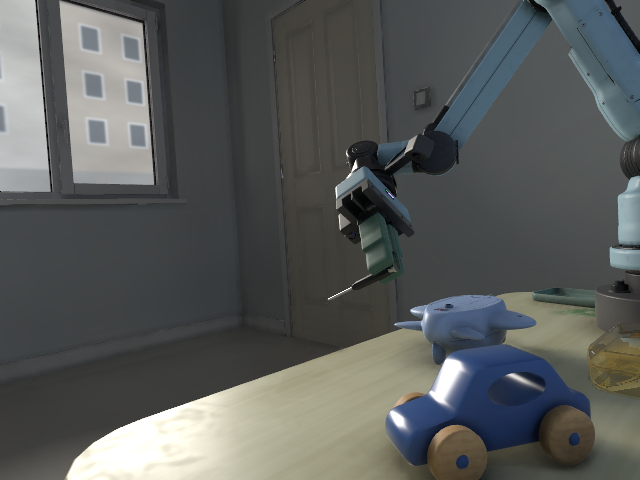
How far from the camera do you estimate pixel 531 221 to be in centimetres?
163.4

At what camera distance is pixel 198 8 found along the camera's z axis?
2.955 metres

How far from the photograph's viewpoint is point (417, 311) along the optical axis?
0.503 meters

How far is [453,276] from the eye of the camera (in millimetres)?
1888

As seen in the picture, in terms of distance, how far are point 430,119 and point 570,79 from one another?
22.22 inches

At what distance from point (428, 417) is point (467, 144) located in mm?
1720

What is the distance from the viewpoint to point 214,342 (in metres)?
2.739

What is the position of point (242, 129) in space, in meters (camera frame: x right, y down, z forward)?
(-0.540, -0.770, 2.998)

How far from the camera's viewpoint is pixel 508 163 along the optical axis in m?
1.682

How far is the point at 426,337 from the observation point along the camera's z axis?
0.434 meters

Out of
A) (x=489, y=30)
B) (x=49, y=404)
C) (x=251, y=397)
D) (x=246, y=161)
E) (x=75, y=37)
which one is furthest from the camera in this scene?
(x=75, y=37)

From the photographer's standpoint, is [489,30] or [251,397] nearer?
[251,397]

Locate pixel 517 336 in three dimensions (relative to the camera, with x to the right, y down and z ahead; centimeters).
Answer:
(24.1, 11.8, 52.5)

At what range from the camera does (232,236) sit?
310.6 cm

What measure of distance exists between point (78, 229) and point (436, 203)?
6.399 ft

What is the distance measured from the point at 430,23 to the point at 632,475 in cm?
199.6

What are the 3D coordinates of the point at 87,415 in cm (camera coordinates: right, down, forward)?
(-93.0, 70.2, 172.0)

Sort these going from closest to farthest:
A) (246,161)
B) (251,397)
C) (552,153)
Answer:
1. (251,397)
2. (552,153)
3. (246,161)

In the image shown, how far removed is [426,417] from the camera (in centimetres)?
25.3

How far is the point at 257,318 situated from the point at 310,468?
2.791 meters

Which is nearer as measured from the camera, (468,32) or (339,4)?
(468,32)

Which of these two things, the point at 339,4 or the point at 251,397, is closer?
the point at 251,397

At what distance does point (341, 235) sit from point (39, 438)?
1.586 metres
